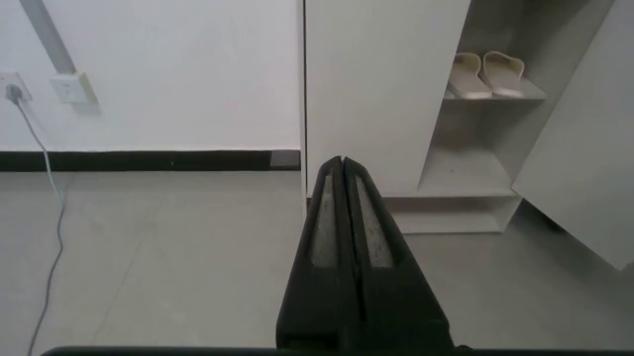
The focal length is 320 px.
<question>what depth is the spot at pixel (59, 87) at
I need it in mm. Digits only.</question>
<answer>777</answer>
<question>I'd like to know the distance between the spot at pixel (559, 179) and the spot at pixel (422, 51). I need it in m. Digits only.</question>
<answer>0.39</answer>
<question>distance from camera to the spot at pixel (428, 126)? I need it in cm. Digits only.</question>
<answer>59</answer>
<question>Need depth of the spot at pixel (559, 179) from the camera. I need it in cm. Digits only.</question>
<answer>63</answer>
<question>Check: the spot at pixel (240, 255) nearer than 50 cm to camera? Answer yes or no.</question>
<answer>no</answer>
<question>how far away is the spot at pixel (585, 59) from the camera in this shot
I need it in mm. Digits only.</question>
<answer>538</answer>
